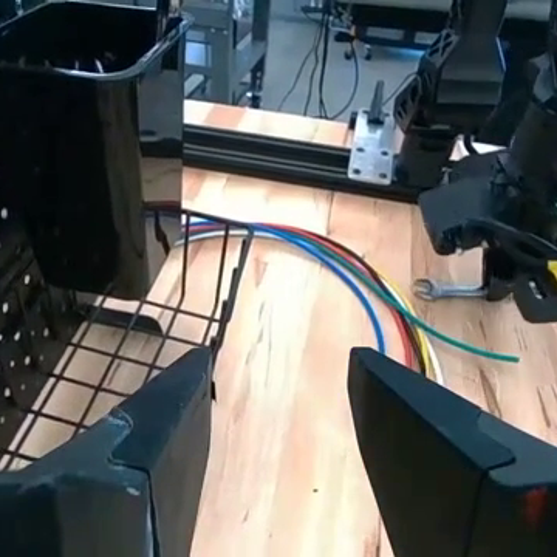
**What's the forward offset of the small black bin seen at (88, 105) from the fingertips along the tool axis?**
about 4.6 inches

**Teleop question: on the wrist feed, do I drive up or down to aim at the small black bin?**
up

**Does the small black bin lie left or right of the jaws?**
left

